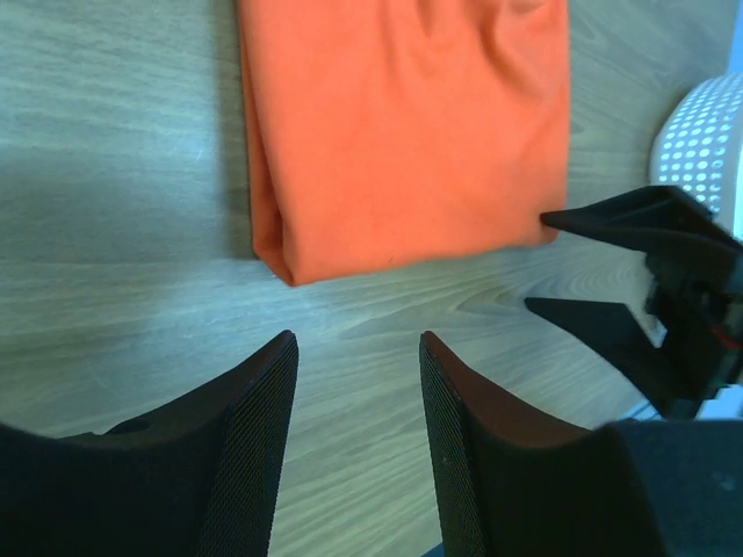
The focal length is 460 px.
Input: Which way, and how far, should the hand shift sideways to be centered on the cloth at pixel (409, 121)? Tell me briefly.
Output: Maybe 2.3 cm to the right.
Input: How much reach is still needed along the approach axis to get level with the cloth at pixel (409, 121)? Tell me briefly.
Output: About 11.9 cm along the axis.
